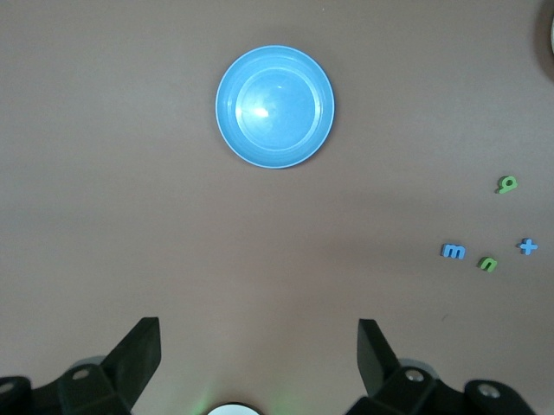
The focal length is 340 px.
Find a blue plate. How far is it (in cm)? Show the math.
Location: (273, 99)
Opposite edges: (274, 46), (274, 168)
Apparent size = 168 - 46 = 122 px
Physical size ~ 19.8 cm
Distance from the camera = focal length * physical size / apparent size = 340 * 19.8 / 122 = 55.2 cm
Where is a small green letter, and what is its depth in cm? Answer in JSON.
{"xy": [487, 264], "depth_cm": 61.6}
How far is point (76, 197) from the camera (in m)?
0.628
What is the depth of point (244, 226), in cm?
62.5
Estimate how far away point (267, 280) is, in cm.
64.4
